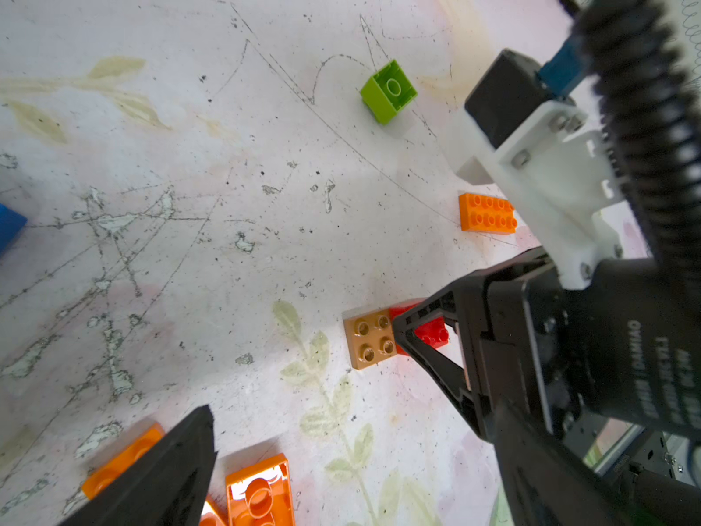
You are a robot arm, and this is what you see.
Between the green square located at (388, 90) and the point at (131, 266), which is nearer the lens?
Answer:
The point at (131, 266).
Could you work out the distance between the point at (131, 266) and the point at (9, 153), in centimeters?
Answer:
7.0 centimeters.
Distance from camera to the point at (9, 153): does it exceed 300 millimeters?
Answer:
No.
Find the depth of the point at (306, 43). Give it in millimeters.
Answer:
222 millimeters.
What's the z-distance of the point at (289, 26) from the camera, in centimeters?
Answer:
21.7 centimeters.
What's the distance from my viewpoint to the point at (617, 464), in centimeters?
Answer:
32.1 centimeters.
